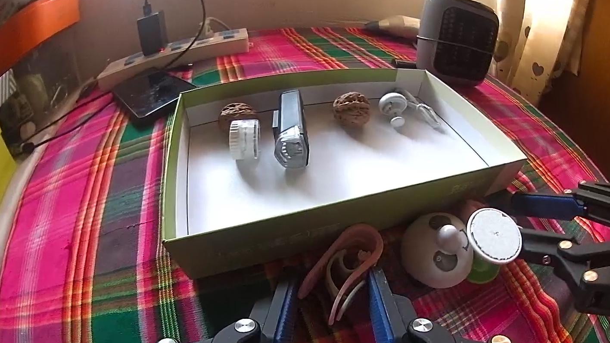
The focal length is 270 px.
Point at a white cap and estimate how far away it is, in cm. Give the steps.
Location: (244, 138)
Endpoints: (228, 140), (259, 140)
Size in pixels = 259 - 228 = 31 px
Physical size ≈ 2.0 cm
Distance = focal length * physical size / size in pixels = 270 * 2.0 / 31 = 17.4 cm
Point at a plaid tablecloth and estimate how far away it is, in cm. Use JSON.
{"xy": [115, 259], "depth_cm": 12.1}
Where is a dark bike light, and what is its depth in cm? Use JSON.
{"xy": [290, 129], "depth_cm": 16.2}
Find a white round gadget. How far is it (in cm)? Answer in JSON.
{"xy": [438, 251], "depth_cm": 12.6}
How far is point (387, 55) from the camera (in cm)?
37.7
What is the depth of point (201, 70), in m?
0.29
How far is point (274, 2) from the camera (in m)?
0.42
